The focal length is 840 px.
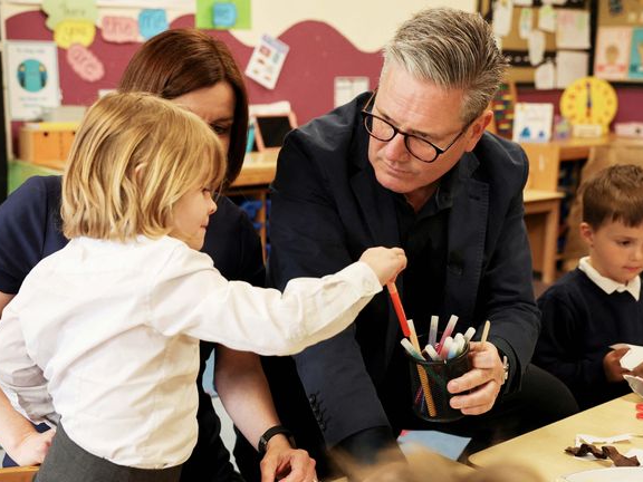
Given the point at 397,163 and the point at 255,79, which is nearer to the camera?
the point at 397,163

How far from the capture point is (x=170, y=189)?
111 cm

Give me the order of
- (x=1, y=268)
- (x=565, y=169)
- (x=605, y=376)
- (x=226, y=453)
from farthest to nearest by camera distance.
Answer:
(x=565, y=169), (x=605, y=376), (x=226, y=453), (x=1, y=268)

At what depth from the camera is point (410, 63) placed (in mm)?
1487

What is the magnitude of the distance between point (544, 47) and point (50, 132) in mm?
3582

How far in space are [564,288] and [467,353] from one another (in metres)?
1.05

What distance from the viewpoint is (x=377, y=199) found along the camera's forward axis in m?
1.69

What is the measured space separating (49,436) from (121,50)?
9.46 feet

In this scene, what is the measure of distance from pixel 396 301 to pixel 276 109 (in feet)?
10.5

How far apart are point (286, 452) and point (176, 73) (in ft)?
2.26

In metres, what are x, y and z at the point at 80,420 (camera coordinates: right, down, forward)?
(-0.32, 0.24, 1.12)

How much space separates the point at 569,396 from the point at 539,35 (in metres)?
4.27

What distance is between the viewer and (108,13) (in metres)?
3.77

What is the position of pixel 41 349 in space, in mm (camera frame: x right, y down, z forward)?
(-393, 153, 1168)

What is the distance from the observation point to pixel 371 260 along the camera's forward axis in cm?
114

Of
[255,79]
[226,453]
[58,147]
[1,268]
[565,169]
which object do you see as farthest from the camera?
[565,169]

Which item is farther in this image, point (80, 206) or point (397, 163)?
point (397, 163)

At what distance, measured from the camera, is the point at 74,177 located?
3.80ft

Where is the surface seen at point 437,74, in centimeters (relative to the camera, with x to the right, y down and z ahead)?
(20, -29, 147)

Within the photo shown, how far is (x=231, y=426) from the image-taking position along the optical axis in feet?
9.75

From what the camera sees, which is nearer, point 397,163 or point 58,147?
point 397,163

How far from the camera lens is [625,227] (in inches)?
88.4

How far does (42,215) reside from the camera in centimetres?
141
